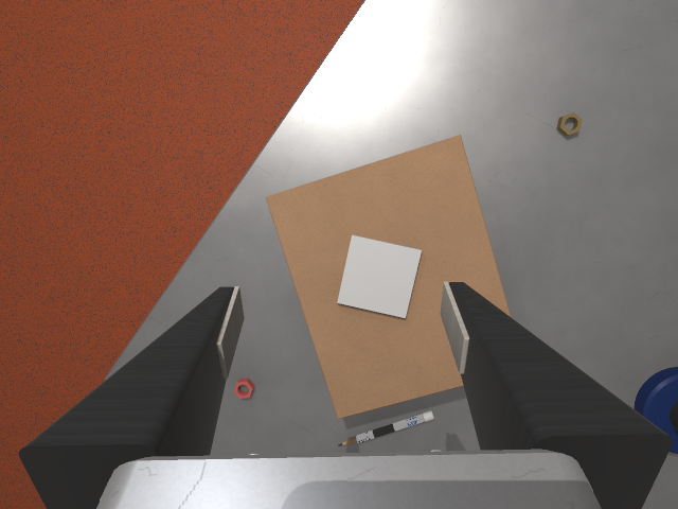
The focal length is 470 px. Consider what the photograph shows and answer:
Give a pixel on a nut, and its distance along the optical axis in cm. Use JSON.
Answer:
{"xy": [241, 391], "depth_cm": 53.6}

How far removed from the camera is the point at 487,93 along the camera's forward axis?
48.1 centimetres

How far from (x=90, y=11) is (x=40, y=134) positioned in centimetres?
36.1

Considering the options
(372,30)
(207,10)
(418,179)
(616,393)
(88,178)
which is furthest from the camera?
(88,178)

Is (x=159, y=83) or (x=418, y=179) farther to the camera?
(x=159, y=83)

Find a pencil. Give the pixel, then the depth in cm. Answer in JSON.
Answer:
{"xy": [390, 428], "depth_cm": 52.5}

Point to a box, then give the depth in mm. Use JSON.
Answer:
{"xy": [397, 213], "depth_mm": 440}

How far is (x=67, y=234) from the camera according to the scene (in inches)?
53.43

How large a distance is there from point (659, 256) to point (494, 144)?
0.206m

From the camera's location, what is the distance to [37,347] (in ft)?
4.622

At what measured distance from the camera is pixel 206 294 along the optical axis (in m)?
0.528

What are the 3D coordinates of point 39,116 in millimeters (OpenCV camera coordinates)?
(-830, -384, 1317)

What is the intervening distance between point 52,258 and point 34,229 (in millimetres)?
95

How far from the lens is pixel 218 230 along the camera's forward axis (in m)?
0.518

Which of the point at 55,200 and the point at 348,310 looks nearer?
the point at 348,310

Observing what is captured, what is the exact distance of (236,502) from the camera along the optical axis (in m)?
0.075

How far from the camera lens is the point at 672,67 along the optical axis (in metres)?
0.466

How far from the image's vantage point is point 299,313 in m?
0.524

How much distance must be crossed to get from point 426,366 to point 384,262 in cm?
11.0

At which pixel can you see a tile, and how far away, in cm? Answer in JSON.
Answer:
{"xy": [378, 276], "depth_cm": 44.2}

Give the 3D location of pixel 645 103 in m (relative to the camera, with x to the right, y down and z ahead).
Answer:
(0.305, -0.150, 0.472)
